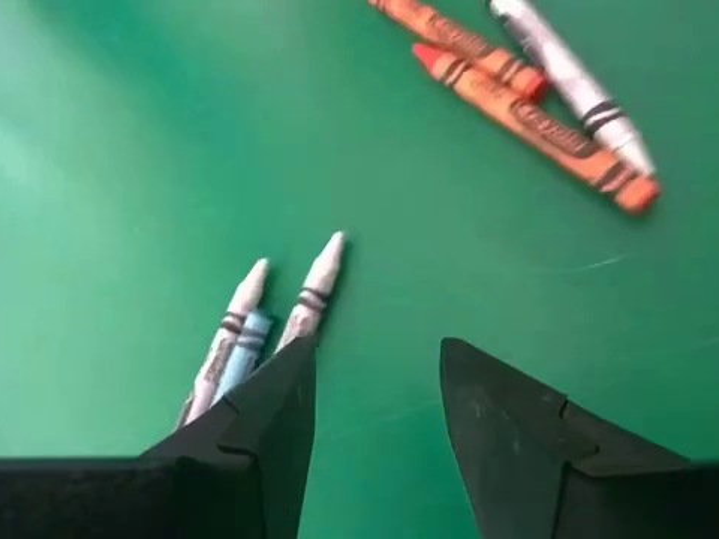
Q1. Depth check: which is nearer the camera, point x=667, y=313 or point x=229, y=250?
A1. point x=667, y=313

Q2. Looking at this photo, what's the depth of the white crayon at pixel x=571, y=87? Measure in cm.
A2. 13.9 centimetres

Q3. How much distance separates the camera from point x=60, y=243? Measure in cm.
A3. 21.3 centimetres

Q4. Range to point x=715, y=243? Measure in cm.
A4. 12.1 centimetres

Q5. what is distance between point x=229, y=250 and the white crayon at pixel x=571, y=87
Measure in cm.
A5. 12.1 centimetres

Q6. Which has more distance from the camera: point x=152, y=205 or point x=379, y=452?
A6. point x=152, y=205

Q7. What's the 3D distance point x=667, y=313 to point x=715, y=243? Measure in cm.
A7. 2.1 centimetres

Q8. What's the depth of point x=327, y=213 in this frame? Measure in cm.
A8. 16.4 centimetres

